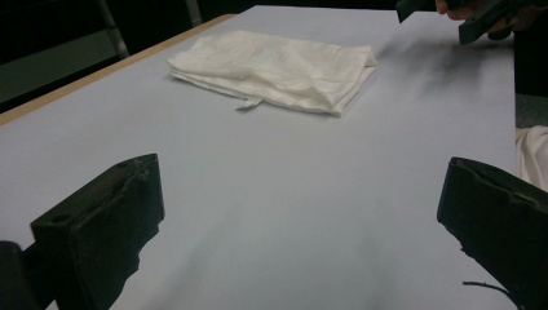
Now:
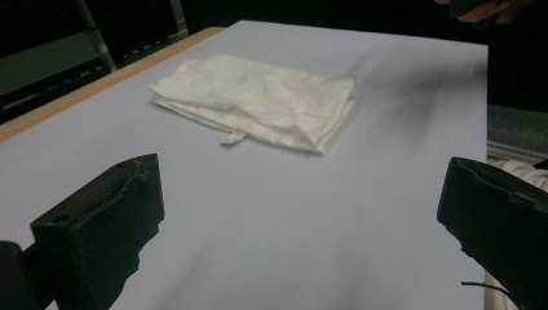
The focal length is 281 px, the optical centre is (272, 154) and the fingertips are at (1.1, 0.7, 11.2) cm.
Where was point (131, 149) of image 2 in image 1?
[143, 121]
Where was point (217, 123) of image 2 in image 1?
[233, 91]
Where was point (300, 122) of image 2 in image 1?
[317, 85]
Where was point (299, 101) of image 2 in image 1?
[315, 68]
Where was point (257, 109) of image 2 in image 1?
[274, 76]
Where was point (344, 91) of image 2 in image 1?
[362, 56]
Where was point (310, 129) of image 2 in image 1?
[327, 91]
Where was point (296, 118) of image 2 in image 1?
[313, 82]
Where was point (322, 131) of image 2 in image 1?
[340, 92]
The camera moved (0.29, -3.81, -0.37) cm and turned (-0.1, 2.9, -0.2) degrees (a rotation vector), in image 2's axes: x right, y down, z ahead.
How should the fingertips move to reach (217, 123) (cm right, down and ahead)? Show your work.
In image 1: (233, 91)
Lens distortion: small
With the camera's turn undone = (233, 91) rotated by (0.1, -2.9, 0.2) degrees = (219, 90)
Disparity in y = 90 - 123 = -33 px
Pixels from centre = 90 - 154 = -64 px
Depth = (focal length · move down - pixels from centre · move ahead) / disparity = (281 · (-3.81) - (-64) · (-0.37)) / (-33) = (-1070.61 - 23.68) / (-33) = -1094.29 / (-33) = 33.2 cm
Right of the camera = (x - centre x) · depth / focal length = (217 - 272) · 33.2 / 281 = -6.5 cm
Down from the camera = (y - centre y) · depth / focal length = (123 - 154) · 33.2 / 281 = -3.7 cm
From the fingertips = (right, down, depth) - fingertips = (-6.5, -3.7, 33.2) - (1.1, 0.7, 11.2) = (-7.6, -4.4, 22.0) cm
Would closing now pinch that exact spot? no
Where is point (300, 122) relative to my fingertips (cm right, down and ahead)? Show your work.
In image 1: (317, 85)
Lens distortion: small
With the camera's turn undone = (317, 85) rotated by (0.1, -2.9, 0.2) degrees = (303, 85)
Disparity in y = 85 - 122 = -37 px
Pixels from centre = 85 - 154 = -69 px
Depth = (focal length · move down - pixels from centre · move ahead) / disparity = (281 · (-3.81) - (-69) · (-0.37)) / (-37) = (-1070.61 - 25.53) / (-37) = -1096.14 / (-37) = 29.6 cm
Right of the camera = (x - centre x) · depth / focal length = (300 - 272) · 29.6 / 281 = 2.9 cm
Down from the camera = (y - centre y) · depth / focal length = (122 - 154) · 29.6 / 281 = -3.4 cm
From the fingertips = (right, down, depth) - fingertips = (2.9, -3.4, 29.6) - (1.1, 0.7, 11.2) = (1.8, -4.1, 18.4) cm
Would closing now pinch that exact spot? no
